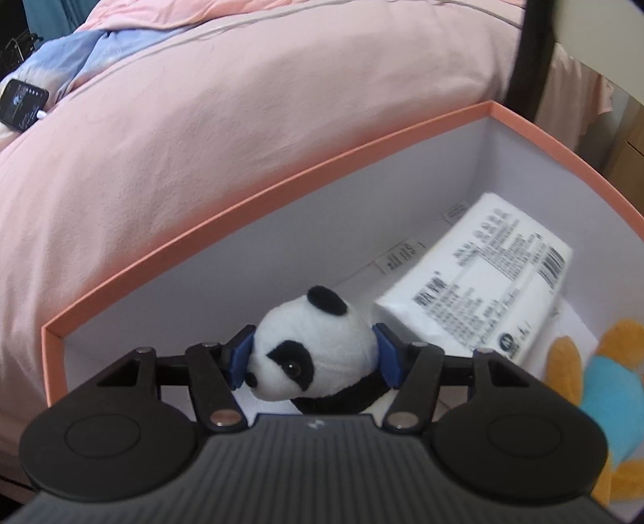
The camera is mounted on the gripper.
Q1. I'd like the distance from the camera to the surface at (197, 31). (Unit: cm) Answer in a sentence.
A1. The distance between the lens and the surface at (197, 31) is 25.2 centimetres.

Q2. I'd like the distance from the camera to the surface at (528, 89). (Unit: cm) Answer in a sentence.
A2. The distance between the lens and the surface at (528, 89) is 15.7 centimetres.

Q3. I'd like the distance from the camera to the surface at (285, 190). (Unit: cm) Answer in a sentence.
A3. The distance between the lens and the surface at (285, 190) is 14.1 centimetres.

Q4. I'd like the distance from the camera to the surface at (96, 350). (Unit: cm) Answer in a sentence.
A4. The distance between the lens and the surface at (96, 350) is 12.7 centimetres.

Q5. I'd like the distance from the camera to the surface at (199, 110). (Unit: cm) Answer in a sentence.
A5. The distance between the lens and the surface at (199, 110) is 12.5 centimetres.

